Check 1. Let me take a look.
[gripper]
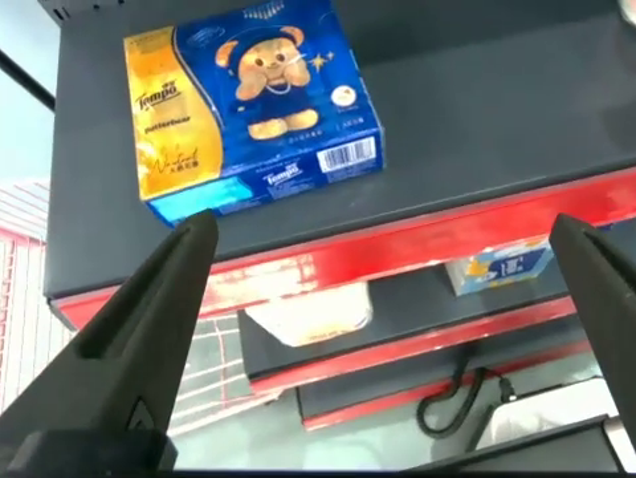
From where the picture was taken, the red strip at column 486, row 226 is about 30.4 cm away.
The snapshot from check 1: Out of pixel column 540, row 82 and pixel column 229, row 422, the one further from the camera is pixel column 229, row 422.
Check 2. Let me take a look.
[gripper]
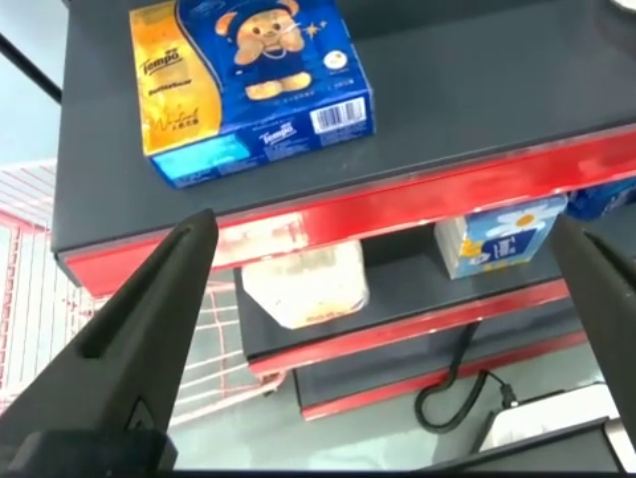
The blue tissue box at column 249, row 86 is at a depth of 30.3 cm.
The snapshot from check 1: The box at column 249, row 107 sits 29.0 cm from the camera.
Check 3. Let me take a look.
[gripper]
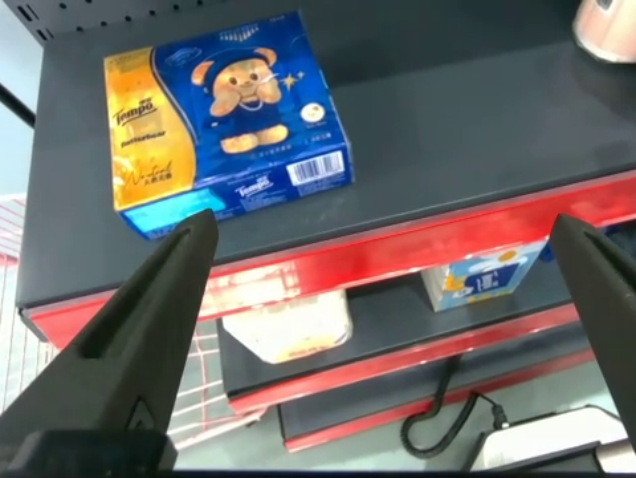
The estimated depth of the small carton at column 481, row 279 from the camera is 60.6 cm.
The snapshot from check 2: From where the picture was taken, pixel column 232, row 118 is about 29.7 cm away.
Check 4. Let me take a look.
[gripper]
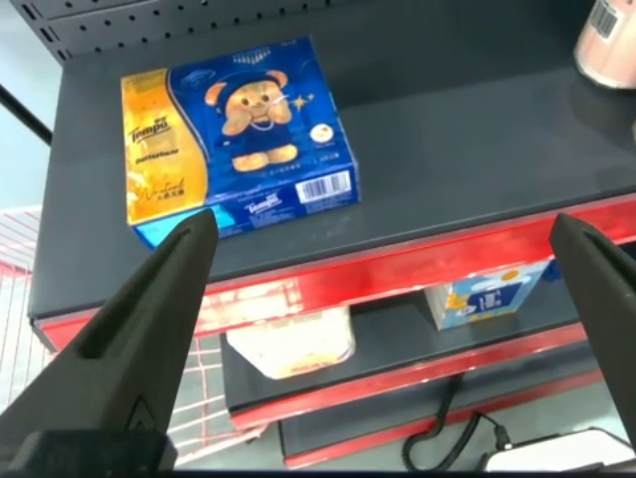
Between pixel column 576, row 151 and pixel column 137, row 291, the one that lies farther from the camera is pixel column 576, row 151.
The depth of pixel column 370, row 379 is 68.8 cm.
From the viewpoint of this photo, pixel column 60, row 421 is 7.0 cm away.
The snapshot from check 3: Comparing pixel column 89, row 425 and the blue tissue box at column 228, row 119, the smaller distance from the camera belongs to pixel column 89, row 425.
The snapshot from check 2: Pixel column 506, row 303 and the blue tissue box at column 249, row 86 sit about 57.9 cm from each other.
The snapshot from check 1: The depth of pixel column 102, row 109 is 37.2 cm.
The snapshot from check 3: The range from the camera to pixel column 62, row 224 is 34.6 cm.
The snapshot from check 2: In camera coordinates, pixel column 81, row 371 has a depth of 7.9 cm.
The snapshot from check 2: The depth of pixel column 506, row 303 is 70.1 cm.
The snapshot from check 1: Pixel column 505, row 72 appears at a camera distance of 33.1 cm.
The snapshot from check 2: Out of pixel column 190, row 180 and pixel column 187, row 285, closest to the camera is pixel column 187, row 285.
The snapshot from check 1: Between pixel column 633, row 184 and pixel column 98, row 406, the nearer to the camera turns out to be pixel column 98, row 406.
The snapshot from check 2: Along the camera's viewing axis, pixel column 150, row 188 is 34.5 cm out.
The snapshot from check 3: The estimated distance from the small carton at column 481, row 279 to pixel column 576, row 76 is 32.4 cm.
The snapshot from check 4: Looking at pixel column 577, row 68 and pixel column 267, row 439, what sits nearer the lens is pixel column 577, row 68.
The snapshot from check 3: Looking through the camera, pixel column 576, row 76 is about 34.7 cm away.
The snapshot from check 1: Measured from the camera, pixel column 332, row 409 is 104.1 cm away.
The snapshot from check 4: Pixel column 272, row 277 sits 32.2 cm from the camera.
